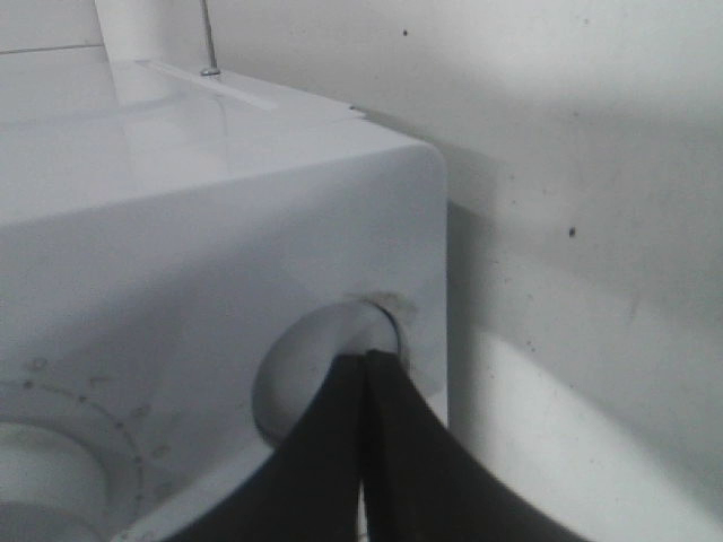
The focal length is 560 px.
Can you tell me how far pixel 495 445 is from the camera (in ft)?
0.508

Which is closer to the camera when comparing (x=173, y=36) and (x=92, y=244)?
(x=92, y=244)

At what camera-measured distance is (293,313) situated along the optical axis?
10.8 cm

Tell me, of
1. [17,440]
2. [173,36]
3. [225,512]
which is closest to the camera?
[225,512]

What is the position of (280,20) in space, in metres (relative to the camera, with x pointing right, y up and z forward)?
(-0.033, 0.092, 0.230)

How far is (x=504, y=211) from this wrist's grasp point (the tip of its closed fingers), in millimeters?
52

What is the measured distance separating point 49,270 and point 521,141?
92 mm

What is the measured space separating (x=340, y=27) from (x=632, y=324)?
130 mm

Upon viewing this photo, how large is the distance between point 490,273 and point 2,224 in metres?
0.102

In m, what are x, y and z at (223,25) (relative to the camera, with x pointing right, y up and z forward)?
(-0.072, 0.117, 0.297)

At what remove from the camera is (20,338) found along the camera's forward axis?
0.286 ft

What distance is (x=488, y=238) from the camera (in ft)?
0.451

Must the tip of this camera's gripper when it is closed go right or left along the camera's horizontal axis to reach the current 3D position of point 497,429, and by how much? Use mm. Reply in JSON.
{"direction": "right", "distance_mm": 36}

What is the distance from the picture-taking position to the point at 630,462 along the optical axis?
113mm

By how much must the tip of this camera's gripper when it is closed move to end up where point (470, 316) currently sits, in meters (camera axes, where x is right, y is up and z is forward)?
(0.029, 0.013, 0.031)

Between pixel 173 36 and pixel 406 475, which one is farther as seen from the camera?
pixel 173 36

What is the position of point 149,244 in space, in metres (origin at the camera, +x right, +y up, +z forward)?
(-0.034, 0.001, 0.092)

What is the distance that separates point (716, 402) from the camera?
0.093 meters

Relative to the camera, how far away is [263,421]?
0.367ft

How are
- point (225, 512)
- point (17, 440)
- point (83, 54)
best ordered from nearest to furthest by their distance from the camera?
point (225, 512) < point (17, 440) < point (83, 54)

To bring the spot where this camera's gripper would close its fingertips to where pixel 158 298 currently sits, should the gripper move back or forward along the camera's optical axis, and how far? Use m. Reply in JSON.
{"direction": "back", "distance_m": 0.025}

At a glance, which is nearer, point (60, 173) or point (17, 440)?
point (17, 440)

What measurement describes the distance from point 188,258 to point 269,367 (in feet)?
0.091

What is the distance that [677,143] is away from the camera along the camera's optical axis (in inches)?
3.54

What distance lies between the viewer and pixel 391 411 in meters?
0.091

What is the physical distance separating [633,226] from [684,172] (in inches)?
0.53

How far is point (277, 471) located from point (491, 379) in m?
0.087
